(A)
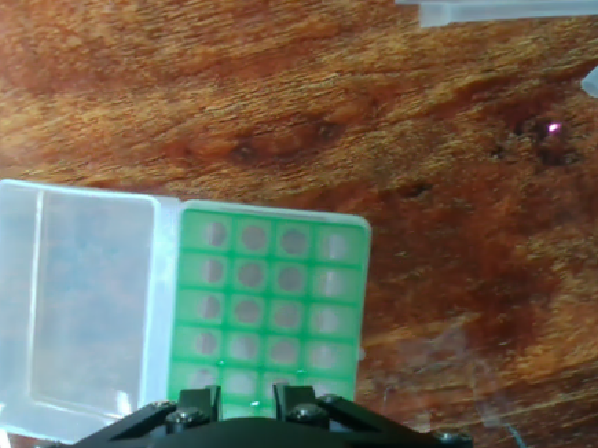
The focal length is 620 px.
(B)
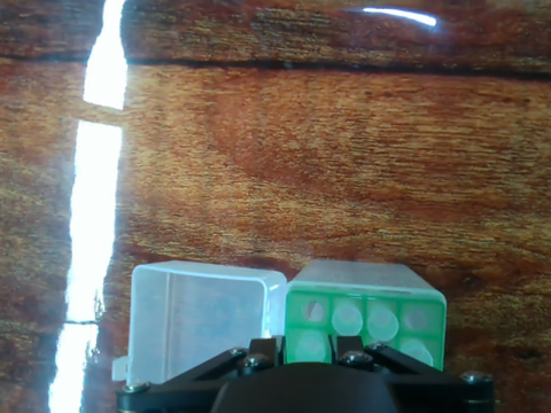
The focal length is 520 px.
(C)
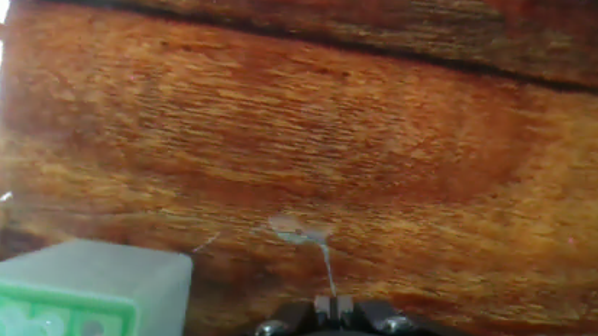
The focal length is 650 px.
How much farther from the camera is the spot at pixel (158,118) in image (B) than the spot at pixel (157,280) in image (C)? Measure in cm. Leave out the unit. 6.5
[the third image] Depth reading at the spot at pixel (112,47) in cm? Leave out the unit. 43.3
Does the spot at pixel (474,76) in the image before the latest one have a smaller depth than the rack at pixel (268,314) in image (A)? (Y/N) N
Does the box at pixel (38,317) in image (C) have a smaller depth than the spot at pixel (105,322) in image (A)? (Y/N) Y
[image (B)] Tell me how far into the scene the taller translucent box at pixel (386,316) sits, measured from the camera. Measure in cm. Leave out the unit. 26.6
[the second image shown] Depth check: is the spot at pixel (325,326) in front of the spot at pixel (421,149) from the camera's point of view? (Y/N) Y
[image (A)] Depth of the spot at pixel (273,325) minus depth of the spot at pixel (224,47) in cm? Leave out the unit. -12.2
